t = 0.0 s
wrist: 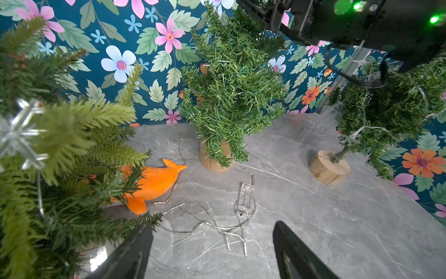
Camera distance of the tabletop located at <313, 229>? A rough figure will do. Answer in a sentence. The estimated depth of the tabletop located at <313, 229> from the camera is 379mm.
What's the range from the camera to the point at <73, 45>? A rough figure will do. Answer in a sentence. The z-distance from the camera to the point at <73, 45> is 372mm.
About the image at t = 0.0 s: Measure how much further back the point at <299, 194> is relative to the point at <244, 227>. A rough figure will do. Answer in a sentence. The extra depth of the point at <299, 194> over the point at <244, 227> is 84mm.
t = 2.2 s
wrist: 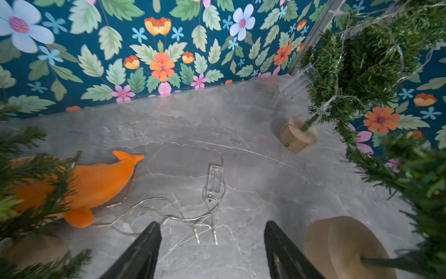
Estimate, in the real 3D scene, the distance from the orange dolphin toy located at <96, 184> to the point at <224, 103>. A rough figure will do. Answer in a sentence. A string stretched from the orange dolphin toy located at <96, 184> to the point at <224, 103> would measure 409mm.
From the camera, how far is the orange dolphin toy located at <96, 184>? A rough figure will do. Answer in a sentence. From the lens, the orange dolphin toy located at <96, 184> is about 281mm away.
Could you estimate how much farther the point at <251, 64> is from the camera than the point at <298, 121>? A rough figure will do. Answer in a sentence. From the camera, the point at <251, 64> is more distant than the point at <298, 121> by 136mm.
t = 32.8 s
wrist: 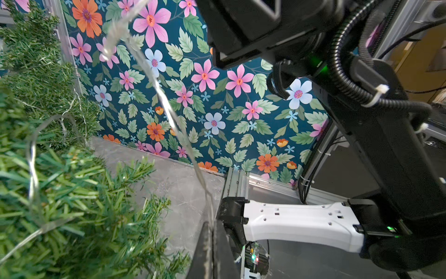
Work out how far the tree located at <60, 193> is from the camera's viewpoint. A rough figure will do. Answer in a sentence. From where the picture was taken, the tree located at <60, 193> is about 102mm away.
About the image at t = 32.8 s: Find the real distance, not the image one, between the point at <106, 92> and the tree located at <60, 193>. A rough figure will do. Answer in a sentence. The straight-line distance between the point at <106, 92> and the tree located at <60, 193> is 725mm.
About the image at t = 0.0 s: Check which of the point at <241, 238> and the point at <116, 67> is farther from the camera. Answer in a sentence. Of the point at <241, 238> and the point at <116, 67>, the camera is farther from the point at <116, 67>.
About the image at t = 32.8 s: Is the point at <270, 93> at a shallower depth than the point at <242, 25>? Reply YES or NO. NO
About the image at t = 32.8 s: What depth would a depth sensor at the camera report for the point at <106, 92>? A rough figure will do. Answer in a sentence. Seen from the camera, the point at <106, 92> lies at a depth of 680mm.
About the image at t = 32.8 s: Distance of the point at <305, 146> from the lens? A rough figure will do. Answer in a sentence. From where the picture was taken, the point at <305, 146> is about 578mm away.
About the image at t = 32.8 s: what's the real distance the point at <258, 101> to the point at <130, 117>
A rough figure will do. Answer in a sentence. The 3D distance between the point at <258, 101> and the point at <130, 117> comes to 562mm.
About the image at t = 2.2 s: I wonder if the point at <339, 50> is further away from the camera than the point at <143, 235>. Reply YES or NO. YES
